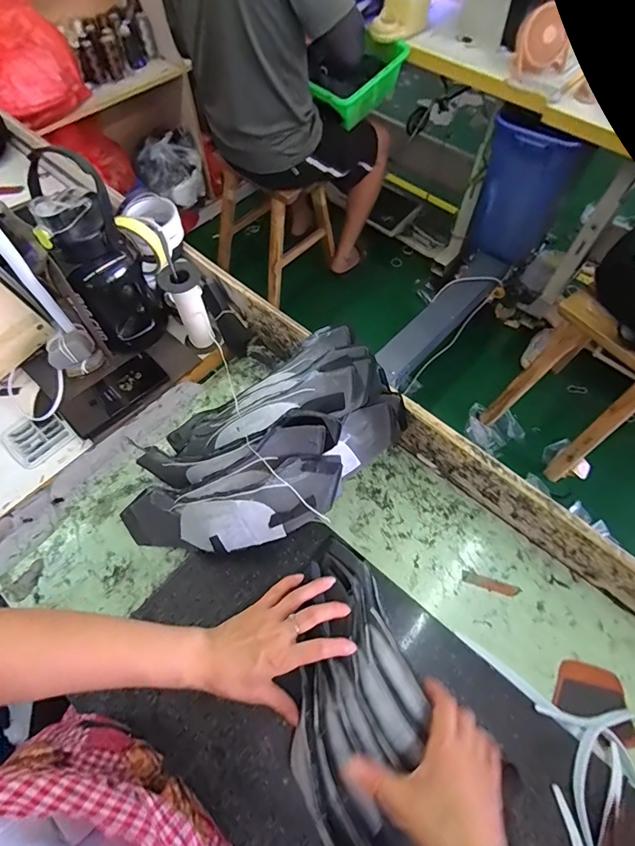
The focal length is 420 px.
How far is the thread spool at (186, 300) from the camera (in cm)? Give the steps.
Opposite edges: (168, 266), (213, 347)
Actual span ≈ 14.2 cm
Span in the image = √((213 - 168)² + (347 - 266)²) = 93 px
Distance from the camera = focal length · actual span / span in the image = 420 · 14.2 / 93 = 64.1 cm
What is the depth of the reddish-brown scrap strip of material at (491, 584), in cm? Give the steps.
Opposite edges: (462, 574), (519, 593)
Actual span ≈ 7.9 cm
Span in the image = √((519 - 462)² + (593 - 574)²) = 60 px
Distance from the camera = focal length · actual span / span in the image = 420 · 7.9 / 60 = 55.3 cm
